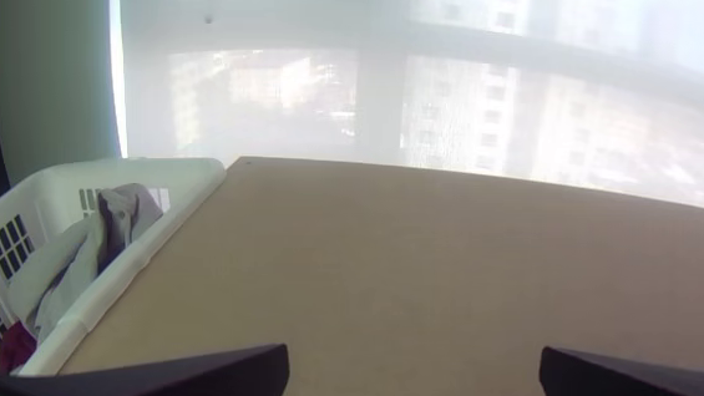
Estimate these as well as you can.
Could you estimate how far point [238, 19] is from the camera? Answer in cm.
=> 72.4
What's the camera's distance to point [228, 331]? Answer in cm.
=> 28.8
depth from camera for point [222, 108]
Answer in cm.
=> 80.0
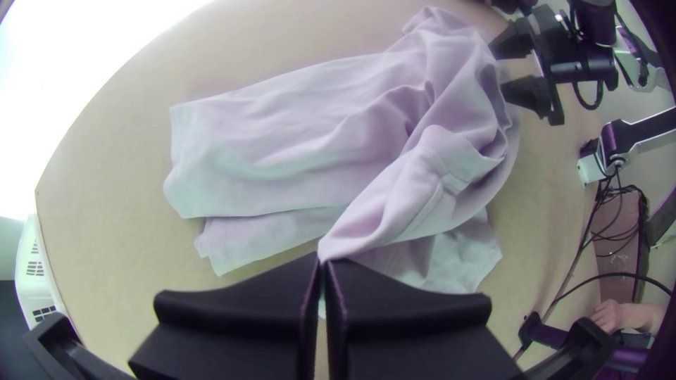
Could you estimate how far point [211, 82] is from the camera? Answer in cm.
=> 26.3
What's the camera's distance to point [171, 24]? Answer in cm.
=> 28.6
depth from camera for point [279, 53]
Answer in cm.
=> 27.0
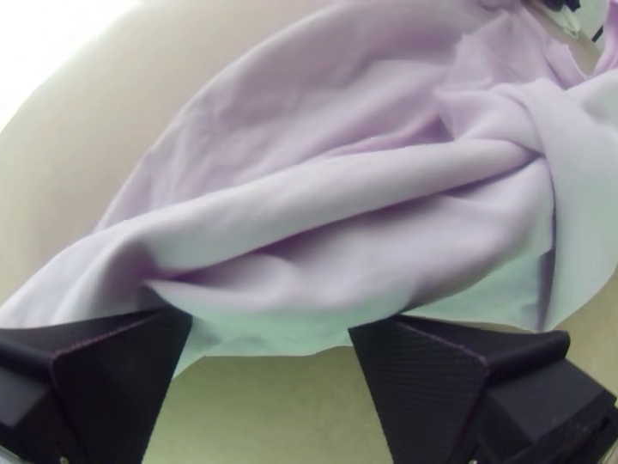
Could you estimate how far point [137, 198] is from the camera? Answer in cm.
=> 15.4
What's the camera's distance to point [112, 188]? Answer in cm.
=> 15.6
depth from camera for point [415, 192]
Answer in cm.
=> 9.1
